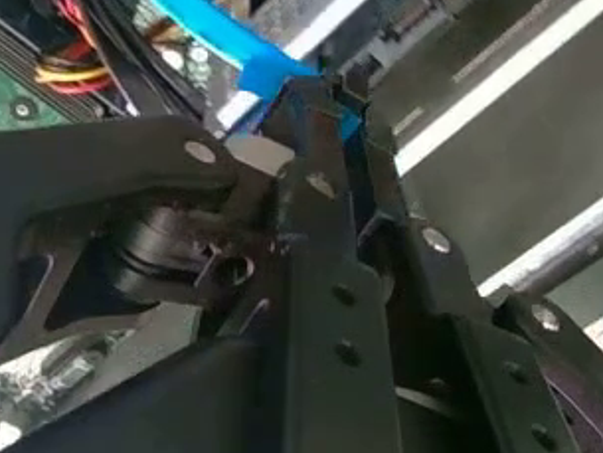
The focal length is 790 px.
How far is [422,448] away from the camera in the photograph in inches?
3.40

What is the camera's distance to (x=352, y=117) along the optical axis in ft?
0.49

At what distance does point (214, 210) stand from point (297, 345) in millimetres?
35

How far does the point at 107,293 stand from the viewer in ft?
0.34

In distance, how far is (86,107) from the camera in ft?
1.08

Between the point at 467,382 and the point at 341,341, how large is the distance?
1.9cm

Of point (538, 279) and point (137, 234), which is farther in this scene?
point (538, 279)

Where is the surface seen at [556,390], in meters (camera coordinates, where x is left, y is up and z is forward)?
(-0.035, -0.023, 0.112)

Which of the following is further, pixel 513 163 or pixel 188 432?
pixel 513 163

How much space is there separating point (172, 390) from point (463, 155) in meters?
0.23

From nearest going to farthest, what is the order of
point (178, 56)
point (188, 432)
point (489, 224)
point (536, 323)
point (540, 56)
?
point (188, 432) → point (536, 323) → point (540, 56) → point (489, 224) → point (178, 56)

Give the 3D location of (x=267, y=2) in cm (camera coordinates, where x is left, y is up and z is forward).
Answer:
(1.0, 6.6, 22.8)

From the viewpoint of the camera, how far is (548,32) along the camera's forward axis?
0.596 ft

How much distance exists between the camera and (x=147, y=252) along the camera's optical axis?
0.10 m

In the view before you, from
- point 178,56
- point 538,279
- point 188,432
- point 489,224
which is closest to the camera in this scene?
point 188,432

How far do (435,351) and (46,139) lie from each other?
0.06 m

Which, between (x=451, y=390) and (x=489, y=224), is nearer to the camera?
(x=451, y=390)

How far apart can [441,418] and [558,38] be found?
4.72 inches

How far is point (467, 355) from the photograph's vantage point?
0.10 metres

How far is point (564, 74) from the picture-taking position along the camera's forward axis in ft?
0.88

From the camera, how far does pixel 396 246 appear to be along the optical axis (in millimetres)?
125

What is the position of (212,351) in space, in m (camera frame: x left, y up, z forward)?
(0.009, -0.013, 0.083)

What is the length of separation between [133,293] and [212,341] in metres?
0.02
